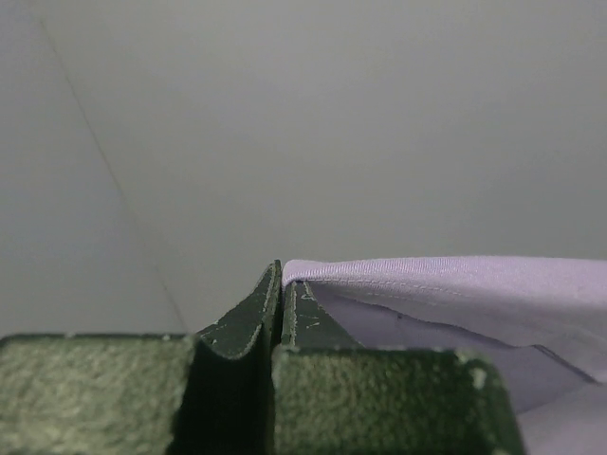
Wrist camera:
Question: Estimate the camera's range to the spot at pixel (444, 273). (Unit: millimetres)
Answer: 130

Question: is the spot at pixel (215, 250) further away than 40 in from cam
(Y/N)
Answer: N

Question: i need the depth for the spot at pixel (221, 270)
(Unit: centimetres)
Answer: 53.5

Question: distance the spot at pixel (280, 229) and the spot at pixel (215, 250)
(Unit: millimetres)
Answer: 97

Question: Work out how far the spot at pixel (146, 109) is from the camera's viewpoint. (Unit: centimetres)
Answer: 38.5

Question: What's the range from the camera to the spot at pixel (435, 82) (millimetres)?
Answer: 365

